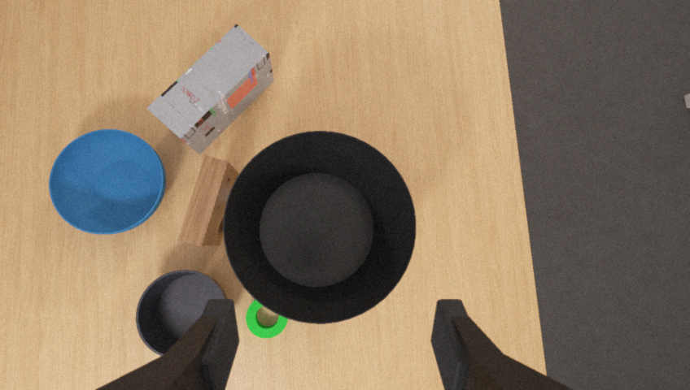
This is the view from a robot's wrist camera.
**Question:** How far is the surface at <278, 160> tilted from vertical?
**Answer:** 8°

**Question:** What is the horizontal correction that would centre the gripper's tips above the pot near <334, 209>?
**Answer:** 4.4 centimeters

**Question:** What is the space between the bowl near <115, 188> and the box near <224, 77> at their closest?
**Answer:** 3.4 centimeters

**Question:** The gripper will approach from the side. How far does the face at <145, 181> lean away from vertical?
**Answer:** 90°

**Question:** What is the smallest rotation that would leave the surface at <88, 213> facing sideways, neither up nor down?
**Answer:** 48°

